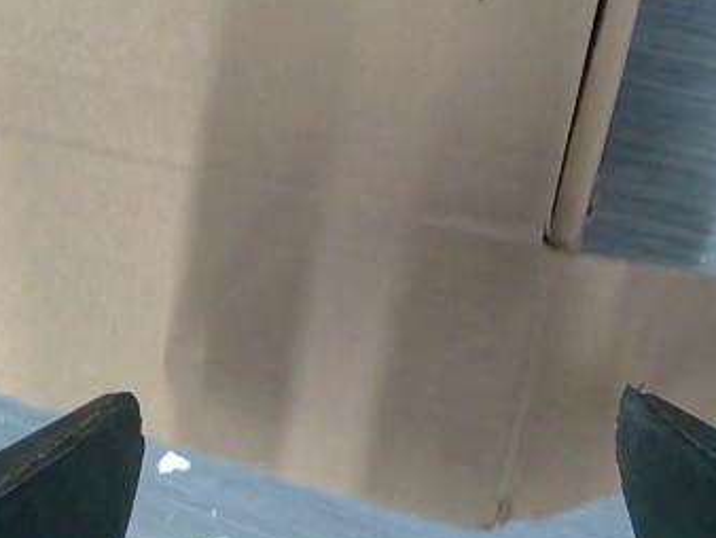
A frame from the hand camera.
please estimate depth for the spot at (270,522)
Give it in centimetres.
about 24.7 centimetres
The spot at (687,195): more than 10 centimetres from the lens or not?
yes
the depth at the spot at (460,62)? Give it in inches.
about 5.6 inches
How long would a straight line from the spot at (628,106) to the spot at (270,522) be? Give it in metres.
about 0.154 metres
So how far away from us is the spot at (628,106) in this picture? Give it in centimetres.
about 19.4 centimetres
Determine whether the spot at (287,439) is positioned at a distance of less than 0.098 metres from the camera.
no
